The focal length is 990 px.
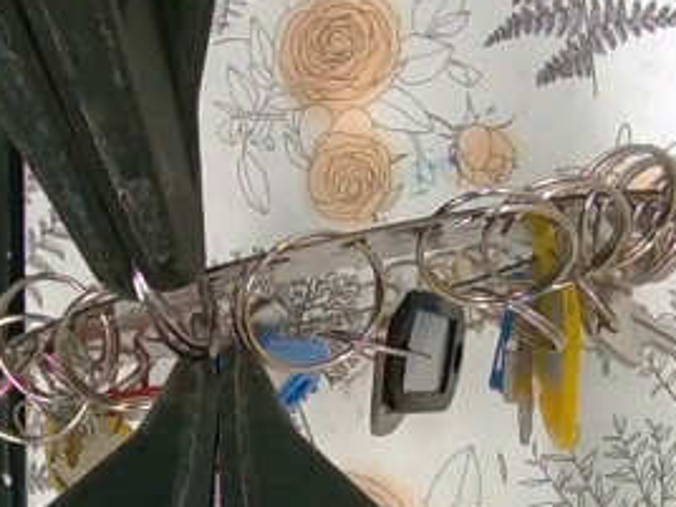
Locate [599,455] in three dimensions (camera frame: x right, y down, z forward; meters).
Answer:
(0.068, 0.053, 0.268)

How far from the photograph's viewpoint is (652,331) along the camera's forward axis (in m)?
0.264

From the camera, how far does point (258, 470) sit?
0.096 metres

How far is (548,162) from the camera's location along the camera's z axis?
28.3 centimetres

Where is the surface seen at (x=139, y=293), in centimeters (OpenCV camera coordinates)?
(-2.7, 0.5, 13.1)

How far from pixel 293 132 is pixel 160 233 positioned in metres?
0.185

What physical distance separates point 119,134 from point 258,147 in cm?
19.2

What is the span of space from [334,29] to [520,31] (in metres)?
0.056

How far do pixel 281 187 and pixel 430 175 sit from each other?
1.80 inches

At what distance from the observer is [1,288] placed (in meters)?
0.330

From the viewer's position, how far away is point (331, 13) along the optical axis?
30.8 centimetres

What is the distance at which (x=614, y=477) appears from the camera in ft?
0.874

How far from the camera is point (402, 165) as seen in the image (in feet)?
0.966

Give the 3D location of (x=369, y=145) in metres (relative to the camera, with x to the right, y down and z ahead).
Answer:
(0.009, -0.032, 0.298)

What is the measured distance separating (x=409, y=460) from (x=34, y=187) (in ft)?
0.508

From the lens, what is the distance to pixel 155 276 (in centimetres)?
12.8

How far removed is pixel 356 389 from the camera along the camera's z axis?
28.9 cm
